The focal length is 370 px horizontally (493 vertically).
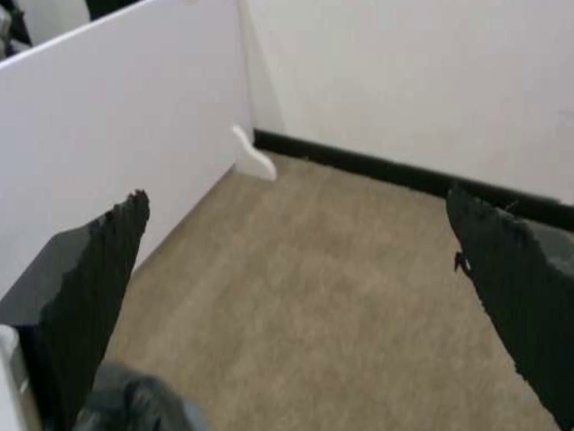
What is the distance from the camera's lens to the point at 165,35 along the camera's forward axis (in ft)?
2.587

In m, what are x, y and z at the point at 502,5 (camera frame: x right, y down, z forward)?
(0.408, -0.299, 0.704)

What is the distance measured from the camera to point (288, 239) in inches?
34.28

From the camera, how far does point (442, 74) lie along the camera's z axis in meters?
0.807

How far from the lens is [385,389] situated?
618 millimetres

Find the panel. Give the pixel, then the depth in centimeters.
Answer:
(96, 122), 67.7 centimeters

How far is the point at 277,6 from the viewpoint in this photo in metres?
0.933

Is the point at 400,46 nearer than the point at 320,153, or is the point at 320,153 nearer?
the point at 400,46

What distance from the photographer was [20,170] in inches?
22.65

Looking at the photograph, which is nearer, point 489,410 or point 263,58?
point 489,410

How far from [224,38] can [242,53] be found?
0.086m

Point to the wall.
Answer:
(436,46)

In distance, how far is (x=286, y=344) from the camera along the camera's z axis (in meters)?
0.685

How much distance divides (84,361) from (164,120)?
794mm

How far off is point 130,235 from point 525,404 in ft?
2.189

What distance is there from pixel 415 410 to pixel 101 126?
2.208ft

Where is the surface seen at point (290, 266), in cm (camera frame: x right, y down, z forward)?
(0.7, 8.4, 81.2)

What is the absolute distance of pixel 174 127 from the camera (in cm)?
85.2

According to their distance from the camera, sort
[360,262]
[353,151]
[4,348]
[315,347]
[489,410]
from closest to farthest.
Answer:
[4,348] → [489,410] → [315,347] → [360,262] → [353,151]

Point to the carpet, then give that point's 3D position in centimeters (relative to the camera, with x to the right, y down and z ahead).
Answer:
(329, 295), at (8.6, 12.1, 75.4)
